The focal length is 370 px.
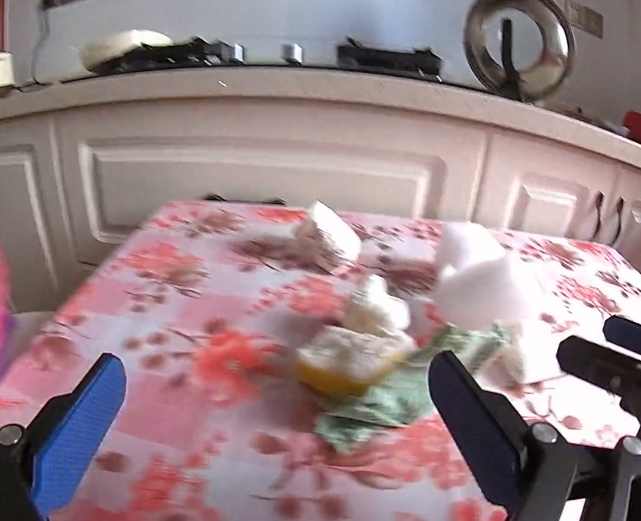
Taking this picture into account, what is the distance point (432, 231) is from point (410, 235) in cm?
4.3

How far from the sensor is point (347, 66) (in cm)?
63.1

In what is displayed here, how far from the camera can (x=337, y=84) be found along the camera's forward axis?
45.5 centimetres

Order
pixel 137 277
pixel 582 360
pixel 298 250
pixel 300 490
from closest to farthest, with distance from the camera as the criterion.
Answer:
pixel 582 360 < pixel 300 490 < pixel 137 277 < pixel 298 250

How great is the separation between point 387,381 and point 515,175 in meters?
0.471

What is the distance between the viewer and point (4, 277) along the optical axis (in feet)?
0.786

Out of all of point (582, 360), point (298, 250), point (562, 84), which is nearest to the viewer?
point (582, 360)

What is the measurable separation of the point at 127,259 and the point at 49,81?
114.9 centimetres

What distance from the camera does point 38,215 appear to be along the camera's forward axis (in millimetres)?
604

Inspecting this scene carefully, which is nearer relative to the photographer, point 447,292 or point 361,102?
point 447,292

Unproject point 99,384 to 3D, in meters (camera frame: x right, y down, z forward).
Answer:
(-0.062, 0.036, 0.087)

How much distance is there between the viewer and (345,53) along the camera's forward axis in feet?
2.077

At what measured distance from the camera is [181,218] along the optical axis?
48.3 cm

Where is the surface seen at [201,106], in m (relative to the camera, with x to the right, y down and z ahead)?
(-0.173, -0.230, 0.494)

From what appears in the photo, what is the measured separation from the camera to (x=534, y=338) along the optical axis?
27.9 cm

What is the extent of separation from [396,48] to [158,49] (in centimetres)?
65.5

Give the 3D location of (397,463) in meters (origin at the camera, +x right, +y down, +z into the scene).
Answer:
(0.051, 0.126, 0.202)

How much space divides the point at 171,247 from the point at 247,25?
83.0 cm

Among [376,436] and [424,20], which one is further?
[424,20]

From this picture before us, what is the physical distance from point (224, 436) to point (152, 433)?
0.154ft

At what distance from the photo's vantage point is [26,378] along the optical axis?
21.1 centimetres

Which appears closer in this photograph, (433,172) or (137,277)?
(137,277)

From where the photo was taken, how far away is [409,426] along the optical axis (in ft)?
0.747
